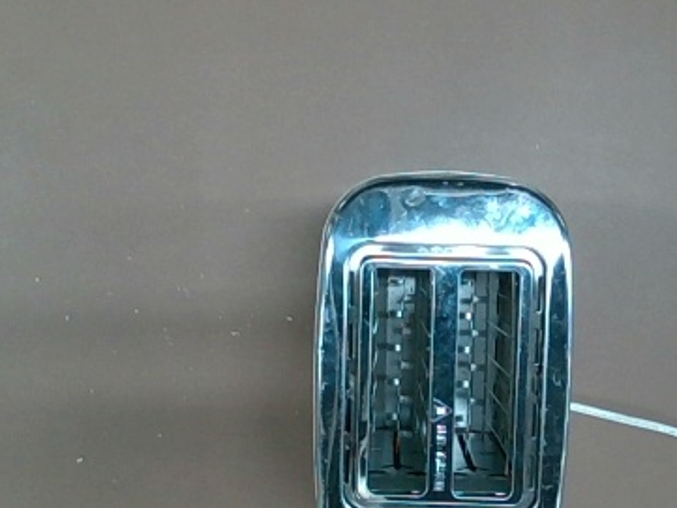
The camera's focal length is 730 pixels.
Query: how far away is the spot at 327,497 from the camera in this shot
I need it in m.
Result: I'd estimate 0.436 m.
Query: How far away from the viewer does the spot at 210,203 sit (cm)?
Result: 61.7 cm from the camera.
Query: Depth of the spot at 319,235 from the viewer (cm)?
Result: Roughly 61.2 cm.
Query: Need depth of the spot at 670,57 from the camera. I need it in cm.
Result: That's 58.9 cm.
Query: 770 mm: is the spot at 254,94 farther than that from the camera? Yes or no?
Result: no
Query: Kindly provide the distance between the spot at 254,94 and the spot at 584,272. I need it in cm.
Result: ~31.3 cm
